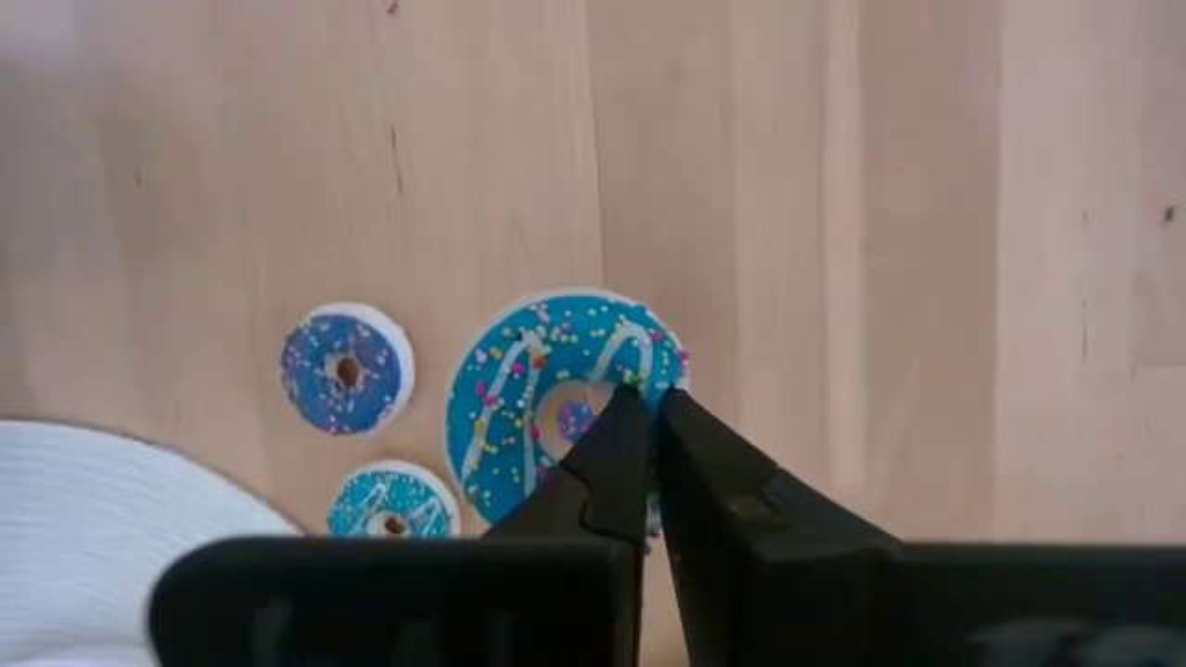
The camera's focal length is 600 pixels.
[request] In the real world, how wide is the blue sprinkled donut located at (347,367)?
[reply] 4.7 cm
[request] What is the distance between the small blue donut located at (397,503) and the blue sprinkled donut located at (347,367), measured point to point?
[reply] 5.4 cm
